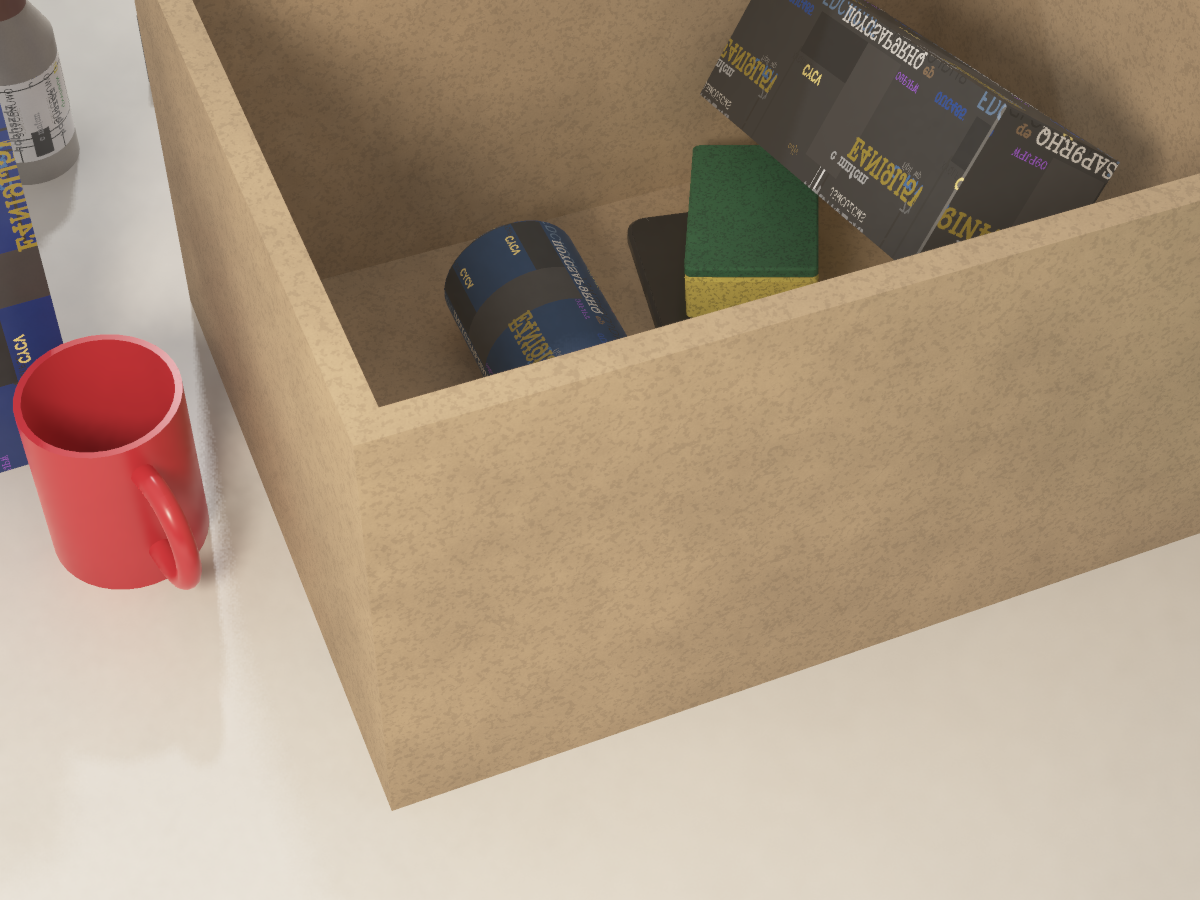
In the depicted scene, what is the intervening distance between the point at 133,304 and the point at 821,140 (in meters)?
0.340

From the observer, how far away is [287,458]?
76.1 cm

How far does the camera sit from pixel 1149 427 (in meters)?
0.782

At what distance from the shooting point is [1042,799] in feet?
2.552

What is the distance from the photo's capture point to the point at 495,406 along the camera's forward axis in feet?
2.007

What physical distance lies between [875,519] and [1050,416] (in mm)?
77

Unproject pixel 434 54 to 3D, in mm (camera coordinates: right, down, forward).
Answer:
(-74, -177, 877)

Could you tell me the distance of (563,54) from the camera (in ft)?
2.975

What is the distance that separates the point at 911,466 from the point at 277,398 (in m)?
0.239

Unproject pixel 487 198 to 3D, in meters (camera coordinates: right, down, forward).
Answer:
(-0.055, -0.122, 0.955)

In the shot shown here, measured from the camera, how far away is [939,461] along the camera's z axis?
0.738 m

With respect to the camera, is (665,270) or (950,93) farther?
(665,270)

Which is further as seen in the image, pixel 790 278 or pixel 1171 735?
pixel 790 278

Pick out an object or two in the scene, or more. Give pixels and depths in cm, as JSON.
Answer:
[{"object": "sponge", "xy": [746, 229], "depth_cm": 91.8}, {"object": "box", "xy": [896, 126], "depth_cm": 79.9}]

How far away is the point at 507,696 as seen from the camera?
73.9 centimetres

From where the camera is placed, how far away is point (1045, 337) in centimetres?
70.6

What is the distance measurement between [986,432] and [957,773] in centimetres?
14.4

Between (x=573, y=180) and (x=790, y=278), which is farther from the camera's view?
(x=573, y=180)
